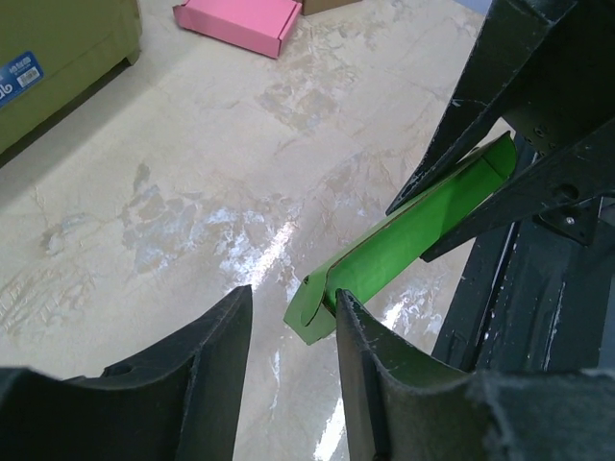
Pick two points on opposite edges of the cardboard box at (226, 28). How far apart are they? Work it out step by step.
Actual size ~ 12.8 cm
Endpoints: (188, 28), (291, 28)
Size in the image = 291 - 188 = 103 px
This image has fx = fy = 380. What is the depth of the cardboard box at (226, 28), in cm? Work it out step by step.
Depth = focal length * actual size / size in the image = 380 * 12.8 / 103 = 47.2 cm
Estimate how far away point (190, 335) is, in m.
0.09
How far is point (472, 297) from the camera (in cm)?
38.1
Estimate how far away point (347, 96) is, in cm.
46.7
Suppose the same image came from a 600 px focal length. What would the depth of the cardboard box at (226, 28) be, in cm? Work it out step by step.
Depth = focal length * actual size / size in the image = 600 * 12.8 / 103 = 74.6 cm
